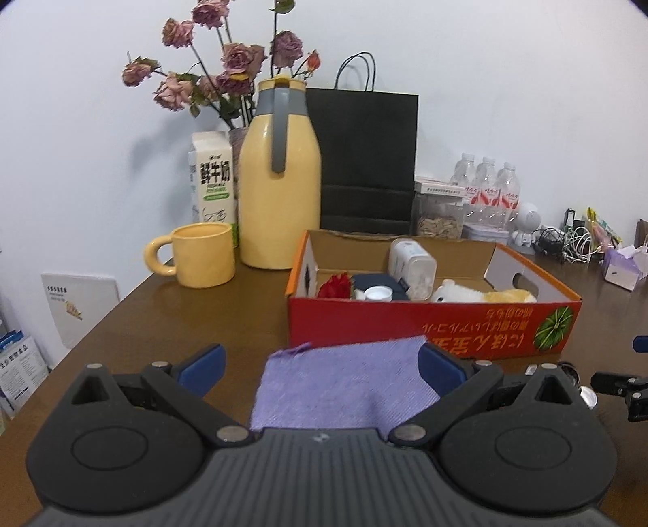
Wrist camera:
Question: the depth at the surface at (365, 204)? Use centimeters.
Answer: about 59.0 centimetres

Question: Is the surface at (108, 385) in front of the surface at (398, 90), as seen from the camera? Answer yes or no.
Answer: yes

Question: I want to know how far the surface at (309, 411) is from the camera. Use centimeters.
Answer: about 19.4 centimetres

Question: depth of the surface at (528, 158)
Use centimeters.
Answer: about 64.2 centimetres

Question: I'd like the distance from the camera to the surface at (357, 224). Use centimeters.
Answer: about 60.4 centimetres

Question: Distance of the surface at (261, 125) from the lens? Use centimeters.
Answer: about 41.9 centimetres

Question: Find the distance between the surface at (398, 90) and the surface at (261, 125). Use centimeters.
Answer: about 38.3 centimetres

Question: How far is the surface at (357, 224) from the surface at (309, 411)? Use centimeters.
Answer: about 45.9 centimetres

